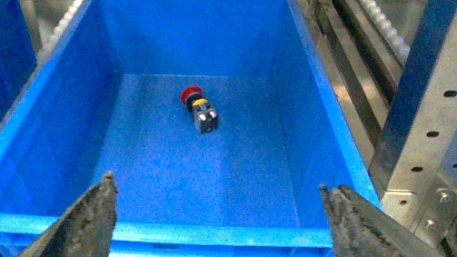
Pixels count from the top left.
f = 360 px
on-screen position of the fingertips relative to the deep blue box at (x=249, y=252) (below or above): above
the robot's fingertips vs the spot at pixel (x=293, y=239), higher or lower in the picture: higher
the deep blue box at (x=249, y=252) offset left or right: 3.4 centimetres right
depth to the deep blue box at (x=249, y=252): 26.6 centimetres
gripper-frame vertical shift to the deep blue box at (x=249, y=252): 15.2 centimetres down
